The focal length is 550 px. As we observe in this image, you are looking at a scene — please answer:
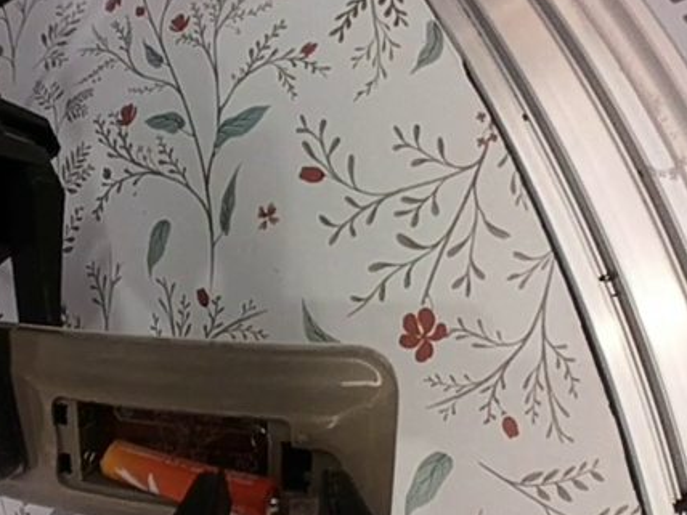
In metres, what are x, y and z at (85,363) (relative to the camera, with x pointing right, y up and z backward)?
(-0.057, -0.025, -0.113)

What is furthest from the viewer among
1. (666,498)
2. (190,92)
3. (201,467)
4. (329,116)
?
(190,92)

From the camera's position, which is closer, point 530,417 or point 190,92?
point 530,417

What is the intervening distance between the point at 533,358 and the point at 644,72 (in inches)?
4.87

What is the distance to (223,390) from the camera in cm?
11.1

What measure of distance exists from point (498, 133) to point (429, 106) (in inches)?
1.21

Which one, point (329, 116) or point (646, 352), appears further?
point (329, 116)

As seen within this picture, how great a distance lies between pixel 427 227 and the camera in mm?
212

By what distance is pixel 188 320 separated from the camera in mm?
231

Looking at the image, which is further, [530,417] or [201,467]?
[530,417]

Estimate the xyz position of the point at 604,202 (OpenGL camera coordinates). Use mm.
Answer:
(101, 19, -195)

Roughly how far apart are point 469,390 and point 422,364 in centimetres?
2.0

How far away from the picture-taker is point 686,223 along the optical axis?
18.5cm

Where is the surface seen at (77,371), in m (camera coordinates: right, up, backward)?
(-0.059, -0.027, -0.112)

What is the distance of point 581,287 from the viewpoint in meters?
0.193

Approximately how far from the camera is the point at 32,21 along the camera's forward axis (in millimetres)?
295

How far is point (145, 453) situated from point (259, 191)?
0.140 meters

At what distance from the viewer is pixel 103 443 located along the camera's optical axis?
0.117 m

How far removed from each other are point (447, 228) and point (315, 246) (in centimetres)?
5.3

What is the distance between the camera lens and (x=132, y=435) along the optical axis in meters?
0.118

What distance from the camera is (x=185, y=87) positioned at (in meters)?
0.252

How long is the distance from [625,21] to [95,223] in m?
0.265

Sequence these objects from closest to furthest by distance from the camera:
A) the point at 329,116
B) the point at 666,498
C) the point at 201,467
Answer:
the point at 201,467 → the point at 666,498 → the point at 329,116
